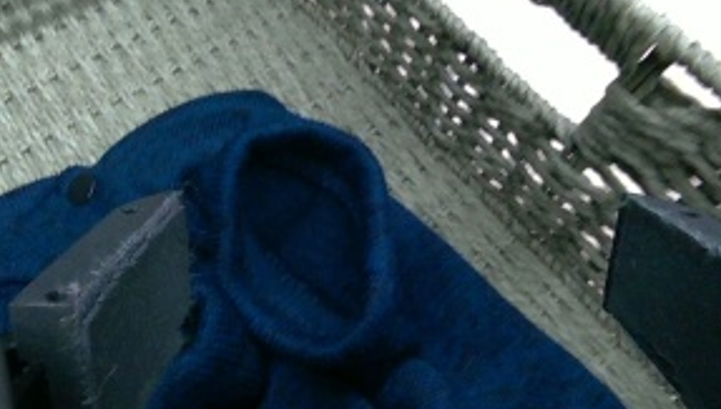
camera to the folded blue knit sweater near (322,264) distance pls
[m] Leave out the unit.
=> 0.181
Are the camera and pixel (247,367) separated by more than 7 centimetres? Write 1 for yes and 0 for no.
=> 1
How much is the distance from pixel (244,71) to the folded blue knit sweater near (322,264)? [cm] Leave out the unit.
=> 10.5
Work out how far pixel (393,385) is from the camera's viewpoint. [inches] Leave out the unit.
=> 6.6
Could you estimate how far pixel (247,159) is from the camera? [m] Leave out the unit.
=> 0.178
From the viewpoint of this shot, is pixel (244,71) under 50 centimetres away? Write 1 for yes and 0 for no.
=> 1
